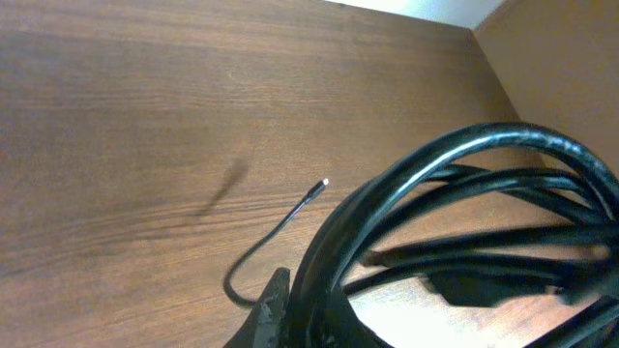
What's the camera's distance to the table at x=116, y=116?
[A] 741 millimeters
[B] 369 millimeters
[B]
What depth would a depth sensor at the camera report for the spot at pixel x=167, y=53?
[A] 241 millimeters
[B] 432 millimeters
[B]
Determine whether the spot at pixel x=134, y=230 is positioned farther from the camera than the spot at pixel x=399, y=308.
[A] Yes
[B] No
[B]
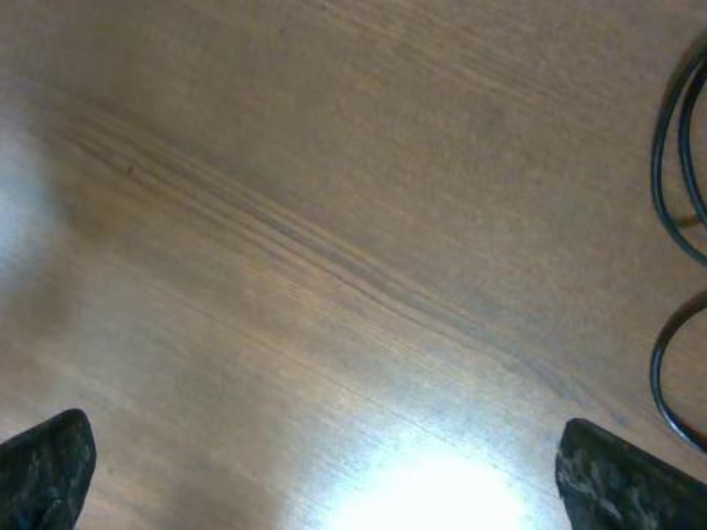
What's the camera's distance to the spot at pixel x=545, y=495?
[A] 381 millimeters
[B] 789 millimeters
[A]
What depth would a depth sensor at the camera report for the spot at pixel x=519, y=30?
[A] 346 millimeters
[B] 197 millimeters
[A]
Determine whether the spot at pixel x=39, y=489 is positioned farther from the camera than the spot at pixel x=628, y=61.
[A] Yes
[B] No
[B]
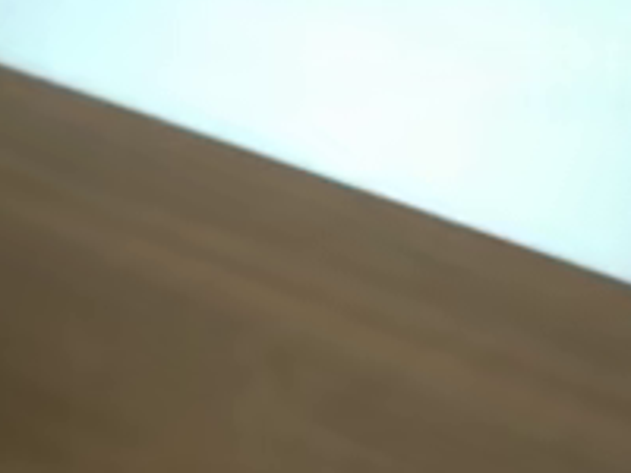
What's the camera's distance to the spot at pixel x=616, y=165?
[A] 71 millimeters
[B] 670 millimeters
[C] 150 millimeters
[D] 317 millimeters
[B]
What depth would a depth sensor at the camera report for the spot at pixel x=395, y=234?
[A] 707 millimeters
[B] 1430 millimeters
[C] 1006 millimeters
[A]
Determine whether the spot at pixel x=149, y=468 is positioned farther from the camera than the spot at pixel x=203, y=124.
[A] Yes
[B] No
[B]
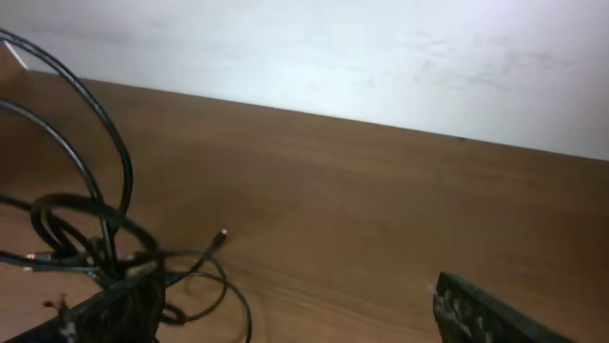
What's the camera's distance to the spot at pixel x=297, y=272?
[A] 1120 millimeters
[B] 723 millimeters
[C] 301 millimeters
[D] 466 millimeters
[D]
What depth would a depth sensor at the camera report for the spot at pixel x=469, y=200?
[A] 279 millimeters
[B] 2130 millimeters
[C] 1081 millimeters
[D] 549 millimeters
[D]
Determine whether the spot at pixel x=157, y=248 is positioned farther from the camera than the spot at pixel x=391, y=153.
[A] No
[B] Yes
[A]
